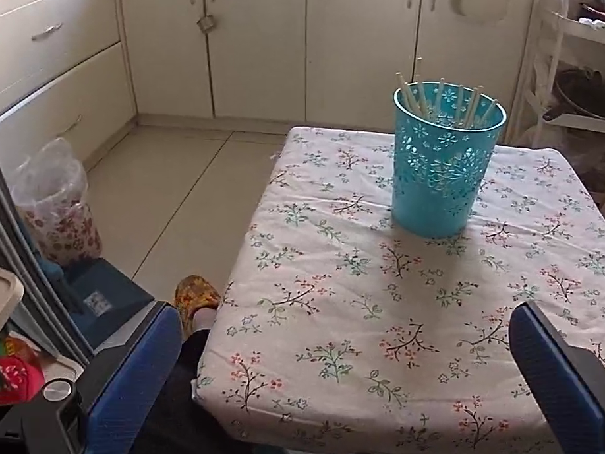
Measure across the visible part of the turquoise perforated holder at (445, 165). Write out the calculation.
Physical size ≈ 19.1 cm
Opposite edges: (448, 235), (450, 84)
Apparent size = sqrt((450 - 448)^2 + (235 - 84)^2) = 151 px
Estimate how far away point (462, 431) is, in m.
0.288
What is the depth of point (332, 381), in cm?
32.4
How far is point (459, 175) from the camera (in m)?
0.429
